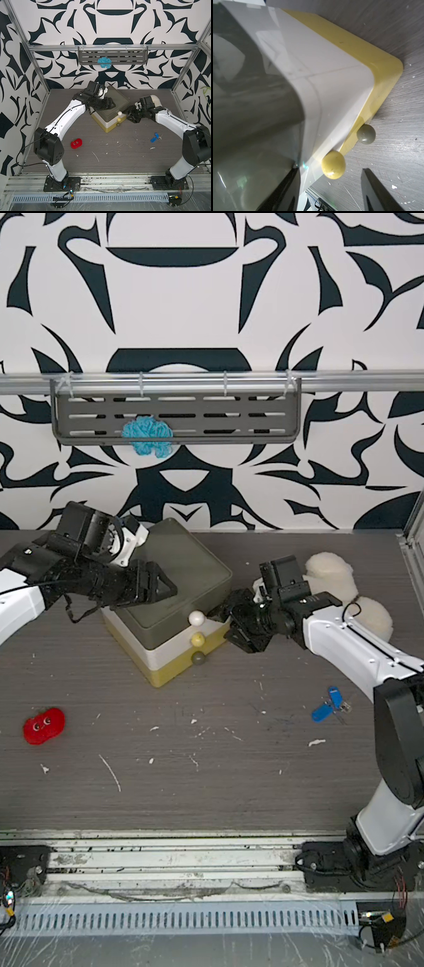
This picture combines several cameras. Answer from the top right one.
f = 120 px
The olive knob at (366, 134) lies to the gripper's right.
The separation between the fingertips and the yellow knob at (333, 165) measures 1.6 inches.
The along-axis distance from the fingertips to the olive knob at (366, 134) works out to 2.9 inches.
